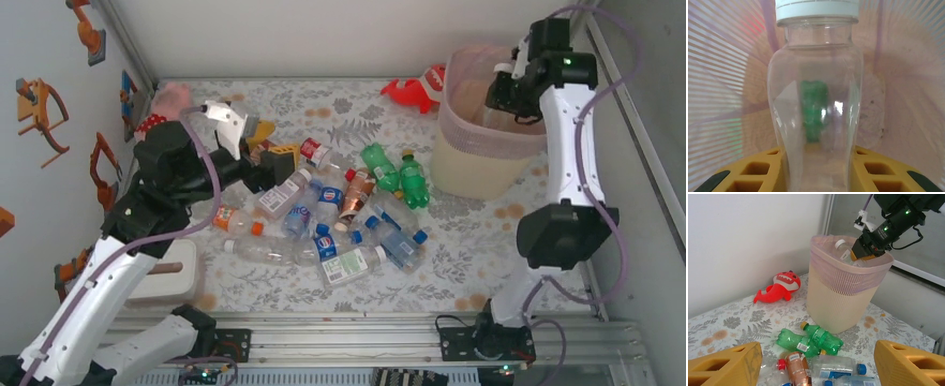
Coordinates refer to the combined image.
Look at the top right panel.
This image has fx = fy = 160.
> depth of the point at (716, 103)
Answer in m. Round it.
That's 0.15 m.
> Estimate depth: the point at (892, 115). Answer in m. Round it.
Looks like 0.30 m.
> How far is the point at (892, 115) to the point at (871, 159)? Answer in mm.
Just about 262 mm.
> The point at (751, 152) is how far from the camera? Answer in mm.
Somewhere near 202 mm.
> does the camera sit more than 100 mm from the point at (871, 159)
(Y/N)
N.
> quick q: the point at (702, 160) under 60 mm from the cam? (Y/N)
N.
